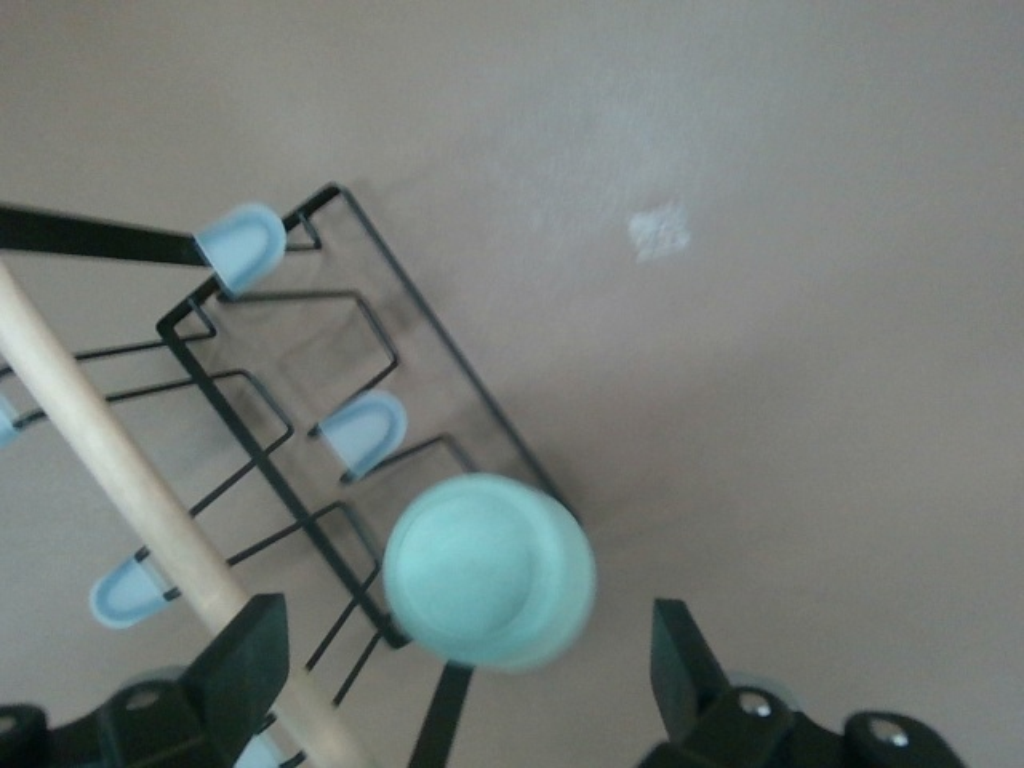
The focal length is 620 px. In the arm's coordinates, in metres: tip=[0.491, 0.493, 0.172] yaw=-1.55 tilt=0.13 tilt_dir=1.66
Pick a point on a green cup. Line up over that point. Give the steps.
Green cup: at (488, 570)
Where the gripper would land: (494, 560)
Error right in the picture ≈ -0.002 m
Error up in the picture ≈ -0.003 m
Picture right, in the arm's axes = (cos(yaw), sin(yaw)) = (cos(-1.55), sin(-1.55)) = (0.021, -1.000)
Picture up, in the arm's axes = (-sin(yaw), cos(yaw)) = (1.000, 0.021)
Move = error right * picture right + error up * picture up = -0.002 * (0.021, -1.000) + (-0.003) * (1.000, 0.021) = (-0.003, 0.002) m
Target = tip + move = (0.491, 0.493) + (-0.003, 0.002) = (0.488, 0.495) m
Distance to move = sqrt((-0.003)^2 + 0.002^2) = 0.004 m
Lined up to begin with (within 0.02 m)? 0.004 < 0.02, so yes
